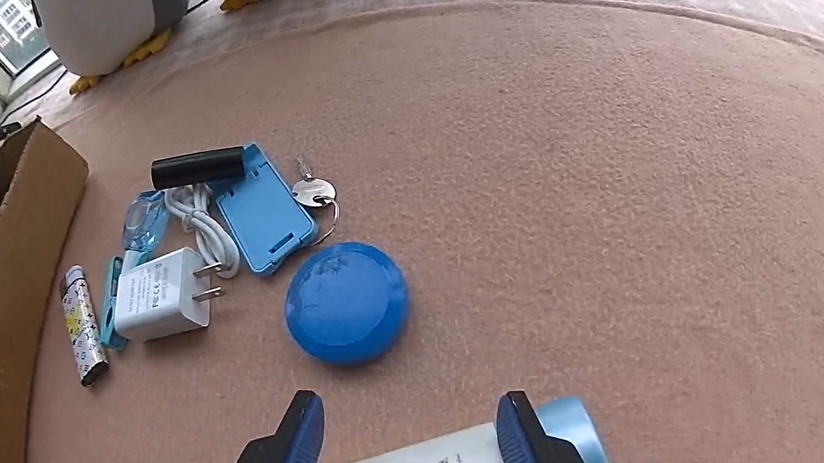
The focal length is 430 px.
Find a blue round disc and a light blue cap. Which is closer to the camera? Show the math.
Blue round disc: pixel (348, 303), depth ~ 16.4 cm
Light blue cap: pixel (575, 423), depth ~ 11.8 cm
Comparison: 11.8 < 16.4
Answer: light blue cap
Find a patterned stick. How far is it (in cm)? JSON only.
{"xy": [83, 326], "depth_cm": 19.5}
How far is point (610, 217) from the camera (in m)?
0.17
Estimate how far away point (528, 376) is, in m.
0.15
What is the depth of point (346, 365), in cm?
17.0
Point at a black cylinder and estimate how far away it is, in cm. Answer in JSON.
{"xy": [197, 170], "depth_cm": 20.0}
